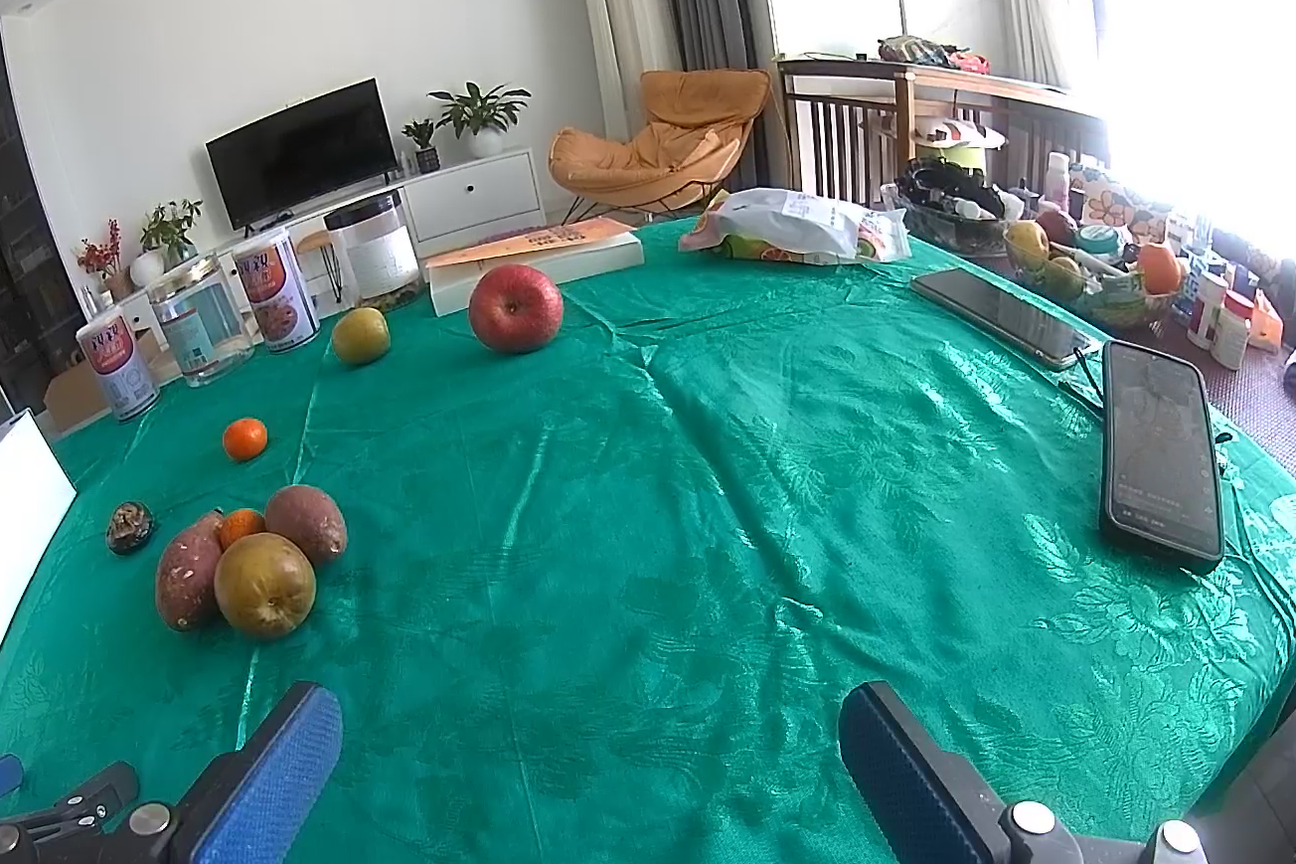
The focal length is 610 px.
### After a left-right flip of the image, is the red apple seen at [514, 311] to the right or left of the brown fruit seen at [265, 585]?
left

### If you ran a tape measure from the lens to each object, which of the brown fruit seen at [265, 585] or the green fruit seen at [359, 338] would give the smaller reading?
the brown fruit

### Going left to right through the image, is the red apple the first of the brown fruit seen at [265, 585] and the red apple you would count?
no

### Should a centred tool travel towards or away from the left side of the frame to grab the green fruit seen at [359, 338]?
towards

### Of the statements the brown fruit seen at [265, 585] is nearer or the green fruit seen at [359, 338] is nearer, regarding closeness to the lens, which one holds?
the brown fruit is nearer

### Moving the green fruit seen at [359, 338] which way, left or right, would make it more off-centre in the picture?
left

